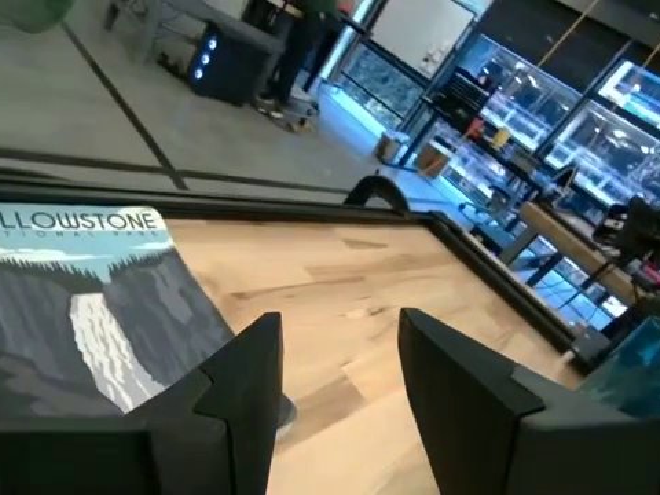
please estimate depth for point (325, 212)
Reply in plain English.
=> It's 59.0 cm away.
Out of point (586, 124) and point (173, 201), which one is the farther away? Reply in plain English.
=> Point (586, 124), I'd say.
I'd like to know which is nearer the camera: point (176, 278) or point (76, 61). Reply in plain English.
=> Looks like point (176, 278).
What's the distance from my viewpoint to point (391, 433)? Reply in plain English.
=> 35.0 cm or so.
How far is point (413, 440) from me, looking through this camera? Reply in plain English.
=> I'd say 36.0 cm.
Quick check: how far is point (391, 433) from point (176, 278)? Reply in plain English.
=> Roughly 20.6 cm.
